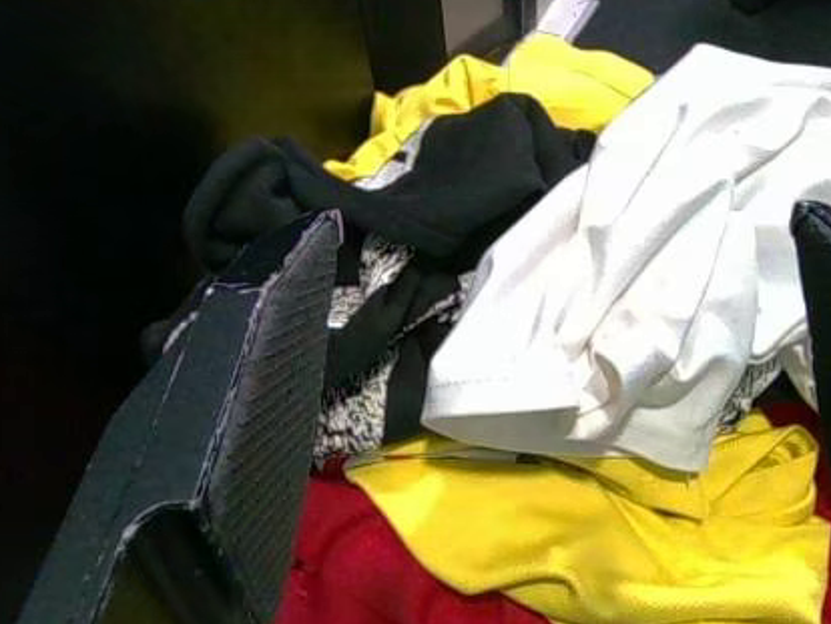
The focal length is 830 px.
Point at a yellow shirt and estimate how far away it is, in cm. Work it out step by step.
Position in the image: (681, 576)
Edge pixels: (429, 571), (828, 542)
Span in pixels = √((828 - 429)² + (571 - 542)²) = 400 px
True span ≈ 14.7 cm
Depth = focal length × true span / span in pixels = 830 × 14.7 / 400 = 30.5 cm
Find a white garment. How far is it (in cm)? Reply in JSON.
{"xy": [625, 305], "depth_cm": 26.9}
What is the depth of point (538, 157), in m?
0.31
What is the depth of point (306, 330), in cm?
9.8
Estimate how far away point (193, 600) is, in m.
0.07
